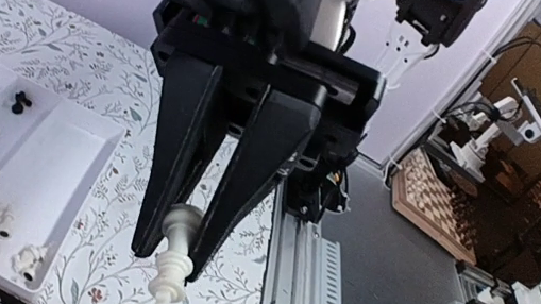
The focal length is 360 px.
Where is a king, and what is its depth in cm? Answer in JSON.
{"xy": [170, 285], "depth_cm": 11.6}
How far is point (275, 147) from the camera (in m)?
0.127
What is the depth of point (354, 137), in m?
0.147
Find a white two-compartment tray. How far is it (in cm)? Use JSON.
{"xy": [53, 142], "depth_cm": 44.1}
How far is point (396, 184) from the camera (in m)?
0.790
